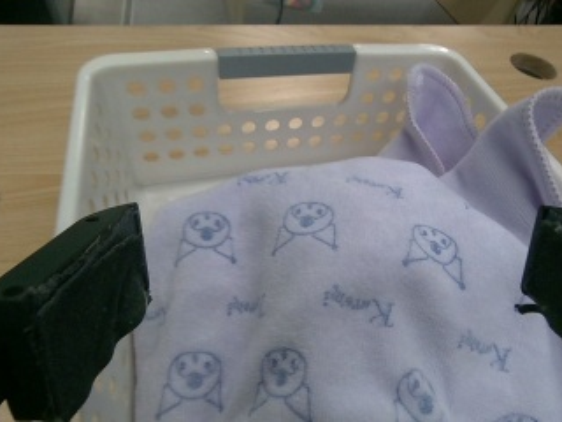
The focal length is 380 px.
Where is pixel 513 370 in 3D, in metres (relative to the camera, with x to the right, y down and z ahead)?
(0.090, 0.061, 0.143)

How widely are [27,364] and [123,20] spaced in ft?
6.14

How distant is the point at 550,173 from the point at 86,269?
0.583 ft

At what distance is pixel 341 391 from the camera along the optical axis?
0.12 metres

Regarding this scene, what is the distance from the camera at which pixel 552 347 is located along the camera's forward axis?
0.15 m

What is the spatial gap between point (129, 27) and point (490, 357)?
39.2 cm

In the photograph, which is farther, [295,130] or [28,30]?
[28,30]

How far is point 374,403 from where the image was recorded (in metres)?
0.12

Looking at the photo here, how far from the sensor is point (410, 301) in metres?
0.14

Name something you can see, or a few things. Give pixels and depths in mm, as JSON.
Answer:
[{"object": "basket", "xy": [108, 132], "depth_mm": 192}, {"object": "cloth", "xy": [336, 291], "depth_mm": 137}]

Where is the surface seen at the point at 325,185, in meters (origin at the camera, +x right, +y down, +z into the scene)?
(0.020, -0.011, 0.170)

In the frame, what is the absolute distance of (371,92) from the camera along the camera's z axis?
233 millimetres

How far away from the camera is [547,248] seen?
0.08 m

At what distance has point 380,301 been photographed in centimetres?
13.6

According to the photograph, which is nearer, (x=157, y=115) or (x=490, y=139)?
(x=490, y=139)

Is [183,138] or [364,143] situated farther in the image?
[364,143]

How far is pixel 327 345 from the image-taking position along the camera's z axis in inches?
5.06

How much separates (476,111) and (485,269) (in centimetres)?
10.3
